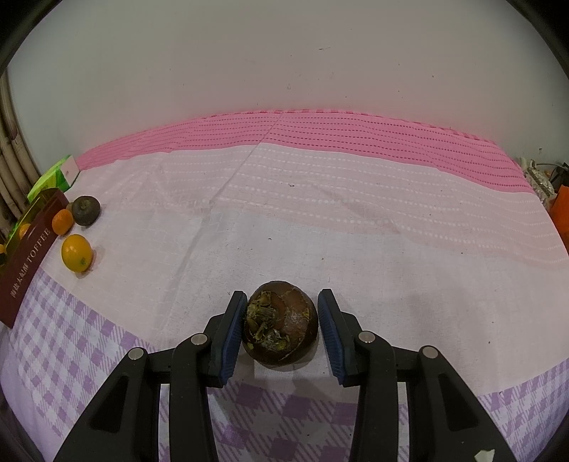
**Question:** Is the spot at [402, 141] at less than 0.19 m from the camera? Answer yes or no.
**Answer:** No.

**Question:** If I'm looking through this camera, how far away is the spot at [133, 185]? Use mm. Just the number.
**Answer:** 237

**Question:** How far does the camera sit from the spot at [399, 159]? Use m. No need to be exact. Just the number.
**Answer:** 0.21

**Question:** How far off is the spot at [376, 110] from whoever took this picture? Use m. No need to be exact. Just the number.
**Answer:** 0.30

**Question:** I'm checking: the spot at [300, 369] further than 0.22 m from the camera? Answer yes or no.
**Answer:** No.

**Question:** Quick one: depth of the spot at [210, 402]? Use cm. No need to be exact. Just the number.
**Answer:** 9

